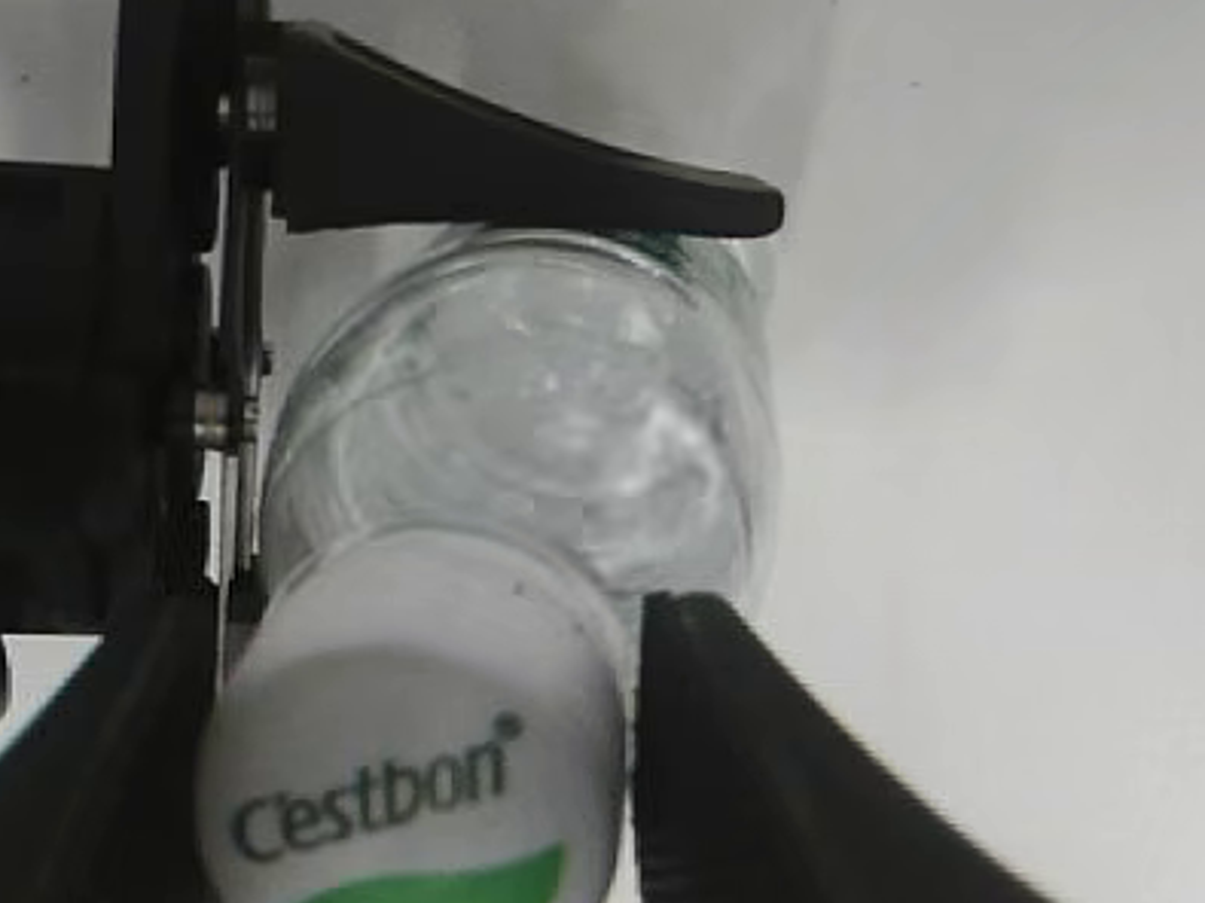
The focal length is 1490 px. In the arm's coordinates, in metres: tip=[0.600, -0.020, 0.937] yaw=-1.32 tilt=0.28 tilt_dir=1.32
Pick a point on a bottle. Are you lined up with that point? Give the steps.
Bottle: pixel (529, 404)
Going straight down, the gripper lands at: (430, 706)
Gap right in the picture ≈ 0.002 m
Gap up in the picture ≈ 0.015 m
Picture right, in the arm's axes = (cos(yaw), sin(yaw)) = (cos(-1.32), sin(-1.32)) = (0.248, -0.969)
Picture up, in the arm's axes = (-sin(yaw), cos(yaw)) = (0.969, 0.248)
Move = gap right × picture right + gap up × picture up = 0.002 × (0.248, -0.969) + 0.015 × (0.969, 0.248) = (0.015, 0.002) m
New position = tip + move = (0.600, -0.020) + (0.015, 0.002) = (0.615, -0.018) m
Distance to move = √(0.015² + 0.002²) = 0.015 m
Lined up (within 0.02 m)? 0.015 < 0.02, so yes
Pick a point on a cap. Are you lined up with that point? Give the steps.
Cap: pixel (422, 755)
Going straight down, the gripper lands at: (430, 706)
Gap right in the picture ≈ 0.004 m
Gap up in the picture ≈ 0.007 m, ignoring height (the point only appears below the landing spot because of the viewpoint)
Picture right, in the arm's axes = (cos(yaw), sin(yaw)) = (cos(-1.32), sin(-1.32)) = (0.248, -0.969)
Picture up, in the arm's axes = (-sin(yaw), cos(yaw)) = (0.969, 0.248)
Move = gap right × picture right + gap up × picture up = 0.004 × (0.248, -0.969) + 0.007 × (0.969, 0.248) = (0.008, -0.002) m
New position = tip + move = (0.600, -0.020) + (0.008, -0.002) = (0.608, -0.022) m
Distance to move = √(0.008² + (-0.002)²) = 0.008 m
Lined up (within 0.02 m)? 0.008 < 0.02, so yes
